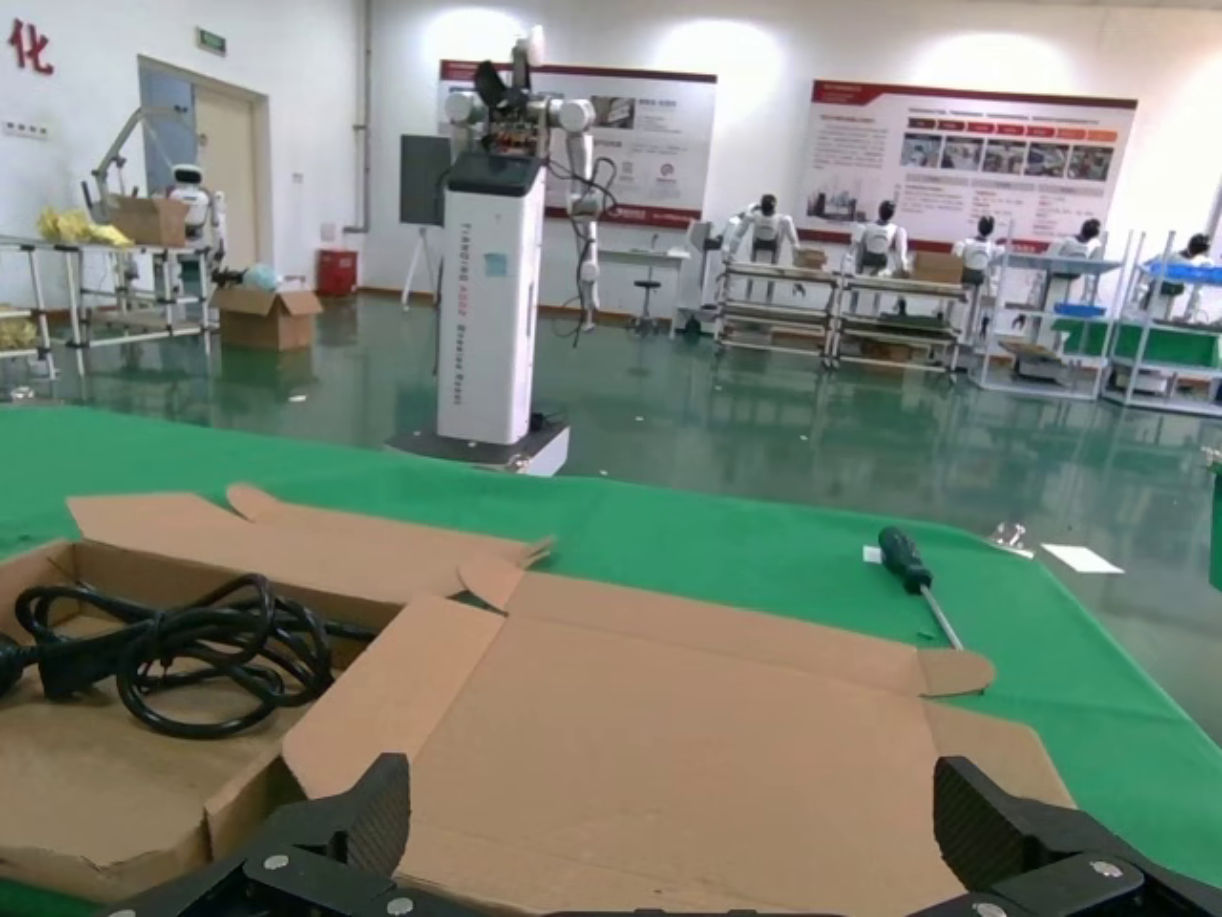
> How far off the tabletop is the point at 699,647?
Its height is 5.5 cm.
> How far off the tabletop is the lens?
The camera is at 27.6 cm.
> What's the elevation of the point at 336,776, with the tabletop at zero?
Its height is 5.9 cm.
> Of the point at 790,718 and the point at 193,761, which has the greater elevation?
The point at 790,718 is higher.
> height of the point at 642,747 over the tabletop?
It's 5.1 cm up.
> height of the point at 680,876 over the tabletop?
It's 4.9 cm up.
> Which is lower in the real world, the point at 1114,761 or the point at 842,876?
It's the point at 1114,761.
